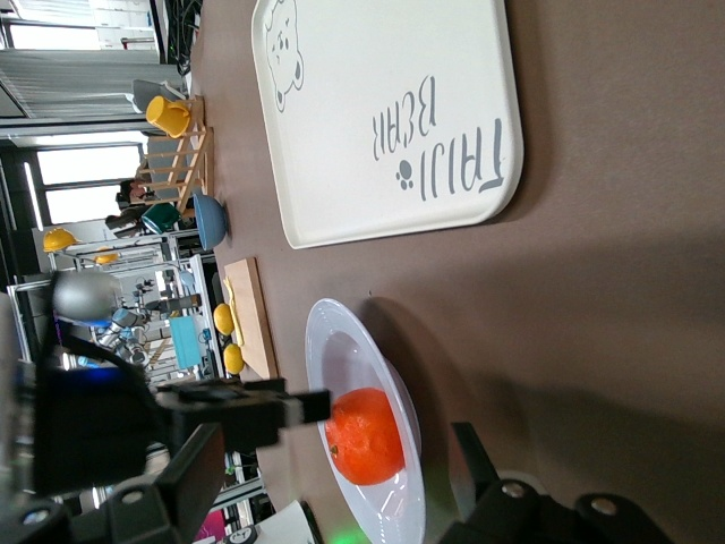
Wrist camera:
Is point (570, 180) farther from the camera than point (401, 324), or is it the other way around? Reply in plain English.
That would be point (401, 324).

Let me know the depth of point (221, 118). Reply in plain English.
The depth is 84.1 centimeters.

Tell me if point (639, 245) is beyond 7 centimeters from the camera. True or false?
True.

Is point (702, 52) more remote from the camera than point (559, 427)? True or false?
False.

